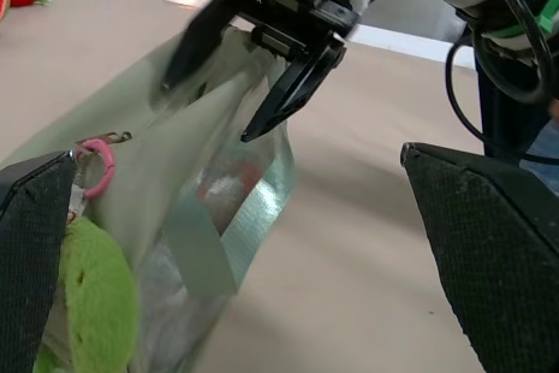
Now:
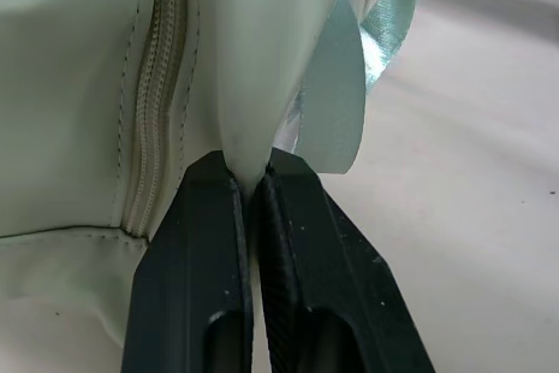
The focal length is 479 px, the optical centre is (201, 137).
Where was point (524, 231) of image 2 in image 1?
[403, 338]
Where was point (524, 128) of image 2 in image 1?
[415, 254]
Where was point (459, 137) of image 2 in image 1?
[360, 263]
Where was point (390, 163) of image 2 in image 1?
[301, 285]
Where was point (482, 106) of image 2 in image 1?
[382, 237]
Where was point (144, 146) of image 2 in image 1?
hidden
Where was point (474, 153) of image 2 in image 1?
[370, 276]
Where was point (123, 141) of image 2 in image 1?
hidden
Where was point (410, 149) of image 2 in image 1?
[319, 274]
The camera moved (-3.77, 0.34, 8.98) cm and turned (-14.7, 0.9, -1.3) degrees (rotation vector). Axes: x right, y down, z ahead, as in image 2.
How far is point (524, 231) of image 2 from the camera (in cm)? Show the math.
Match in image 1: (403, 338)
Lens distortion: small
Without the rotation = (403, 338) rotated by (14.7, -0.9, 1.3) degrees = (378, 208)
Disparity in x = 378 - 524 = -146 px
Pixels from centre = 378 - 201 = 177 px
Depth = (focal length · move right - pixels from centre · move ahead) / disparity = (479 · (-3.77) - 177 · 8.98) / (-146) = (-1805.83 - 1589.46) / (-146) = -3395.29 / (-146) = 23.3 cm
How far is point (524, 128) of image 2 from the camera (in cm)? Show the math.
Match in image 1: (415, 254)
Lens distortion: small
Without the rotation = (415, 254) rotated by (14.7, -0.9, 1.3) degrees = (399, 133)
Disparity in x = 399 - 524 = -125 px
Pixels from centre = 399 - 201 = 198 px
Depth = (focal length · move right - pixels from centre · move ahead) / disparity = (479 · (-3.77) - 198 · 8.98) / (-125) = (-1805.83 - 1778.04) / (-125) = -3583.87 / (-125) = 28.7 cm
